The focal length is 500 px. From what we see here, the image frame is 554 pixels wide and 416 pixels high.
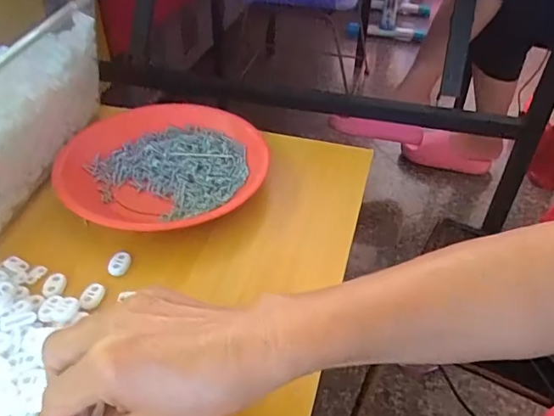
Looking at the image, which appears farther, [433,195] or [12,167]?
[433,195]

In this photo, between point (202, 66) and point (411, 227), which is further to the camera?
point (202, 66)

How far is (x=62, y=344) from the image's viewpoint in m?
0.29

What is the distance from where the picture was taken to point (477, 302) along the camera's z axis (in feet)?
0.99

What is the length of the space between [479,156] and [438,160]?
108 mm

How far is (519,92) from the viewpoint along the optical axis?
3.879 ft

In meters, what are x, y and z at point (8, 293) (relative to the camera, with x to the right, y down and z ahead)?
(-0.195, 0.062, 0.366)

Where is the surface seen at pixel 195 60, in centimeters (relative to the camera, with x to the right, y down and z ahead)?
(-27.7, -50.1, 171.1)

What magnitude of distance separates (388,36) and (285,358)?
1.95m

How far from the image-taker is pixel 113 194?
1.540ft

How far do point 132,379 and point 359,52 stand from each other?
1.81 meters

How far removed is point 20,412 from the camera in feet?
1.00

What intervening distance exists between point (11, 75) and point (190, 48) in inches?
48.07

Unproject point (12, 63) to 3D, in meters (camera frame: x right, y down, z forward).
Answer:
(-0.276, -0.151, 0.524)

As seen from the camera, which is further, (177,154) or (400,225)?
(400,225)

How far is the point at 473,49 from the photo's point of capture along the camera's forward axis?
108.0 cm

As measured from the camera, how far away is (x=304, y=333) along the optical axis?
273 mm

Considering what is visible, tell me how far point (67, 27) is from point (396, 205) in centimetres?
94.5

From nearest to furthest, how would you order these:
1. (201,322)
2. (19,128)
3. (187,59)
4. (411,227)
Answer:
1. (201,322)
2. (19,128)
3. (411,227)
4. (187,59)

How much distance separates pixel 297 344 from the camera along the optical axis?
0.27 m

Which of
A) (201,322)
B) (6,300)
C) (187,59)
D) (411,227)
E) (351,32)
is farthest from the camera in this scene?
(351,32)

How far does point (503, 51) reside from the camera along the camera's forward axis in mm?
1119

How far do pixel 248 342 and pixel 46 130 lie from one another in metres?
0.32
